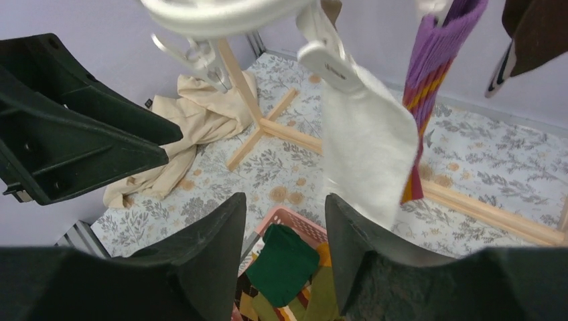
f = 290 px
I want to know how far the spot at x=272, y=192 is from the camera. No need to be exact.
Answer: 629 millimeters
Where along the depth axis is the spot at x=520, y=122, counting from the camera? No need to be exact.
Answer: 553 millimeters
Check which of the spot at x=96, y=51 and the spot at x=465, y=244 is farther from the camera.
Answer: the spot at x=96, y=51
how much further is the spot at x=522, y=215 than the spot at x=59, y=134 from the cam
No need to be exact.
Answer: 283 millimeters
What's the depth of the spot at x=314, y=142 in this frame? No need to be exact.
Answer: 630 millimeters
